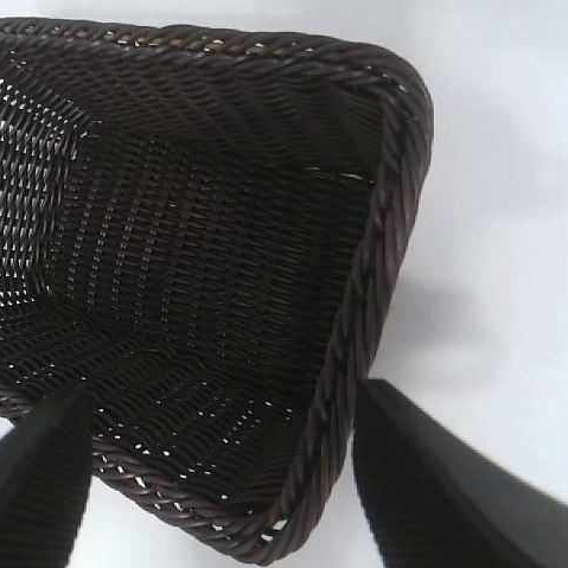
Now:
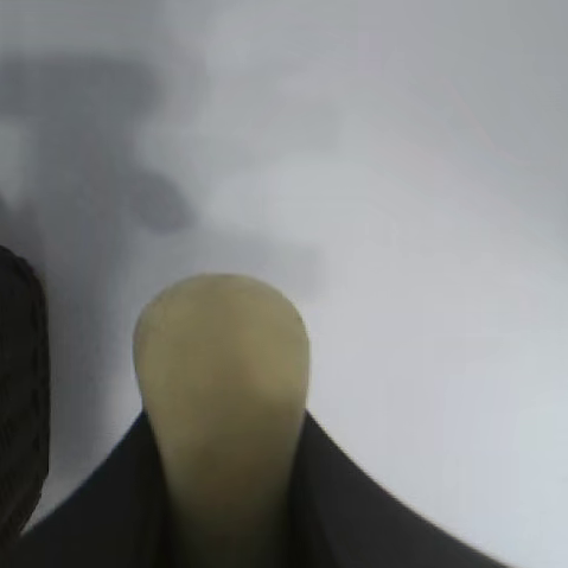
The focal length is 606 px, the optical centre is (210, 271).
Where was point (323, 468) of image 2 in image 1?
on the gripper
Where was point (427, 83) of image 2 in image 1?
out of view
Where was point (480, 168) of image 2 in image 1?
out of view
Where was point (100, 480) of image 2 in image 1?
on the gripper
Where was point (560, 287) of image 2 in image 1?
out of view
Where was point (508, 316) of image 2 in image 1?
out of view
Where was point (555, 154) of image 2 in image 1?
out of view
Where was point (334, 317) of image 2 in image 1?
out of view
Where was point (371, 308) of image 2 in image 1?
out of view
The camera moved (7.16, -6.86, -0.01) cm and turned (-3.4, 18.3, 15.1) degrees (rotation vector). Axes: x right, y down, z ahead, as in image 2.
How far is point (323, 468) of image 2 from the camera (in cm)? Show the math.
In image 1: it moves with the camera, so can't triangulate
Estimated depth ≈ 8.5 cm
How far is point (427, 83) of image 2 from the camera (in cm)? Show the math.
In image 1: out of view, so can't triangulate
Estimated depth ≈ 29.4 cm
